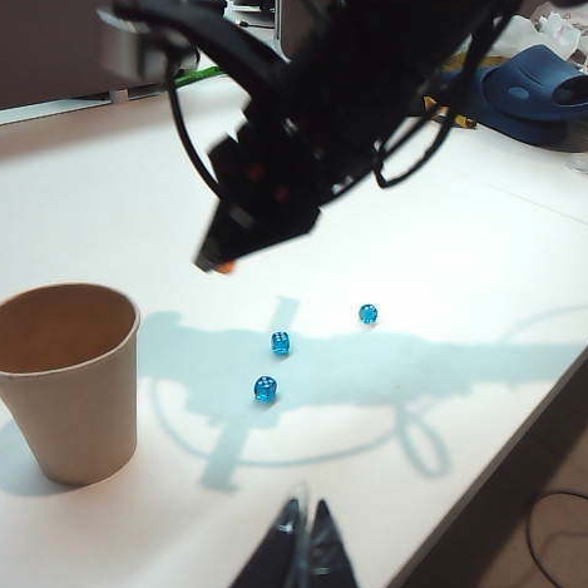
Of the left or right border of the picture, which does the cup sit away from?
right

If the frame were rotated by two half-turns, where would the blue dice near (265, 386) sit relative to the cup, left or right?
right

